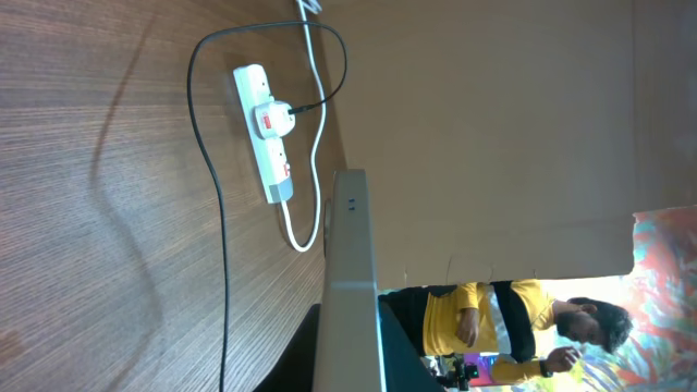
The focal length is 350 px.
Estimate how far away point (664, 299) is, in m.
2.19
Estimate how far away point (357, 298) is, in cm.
7.9
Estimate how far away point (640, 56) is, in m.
0.71
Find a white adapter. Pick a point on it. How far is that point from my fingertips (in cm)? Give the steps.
Where the fingertips would meet: at (345, 321), depth: about 9.5 cm
White adapter: at (269, 120), depth: about 48.9 cm
Forward = object depth - fingertip depth = 48.9 - 9.5 = 39.4 cm
Right of the fingertips: about -11.0 cm
Down from the fingertips: about -14.0 cm
Straight-line distance = sqrt(forward^2 + right^2 + down^2) = sqrt(39.4^2 + (-11.0)^2 + (-14.0)^2) = 43.2 cm
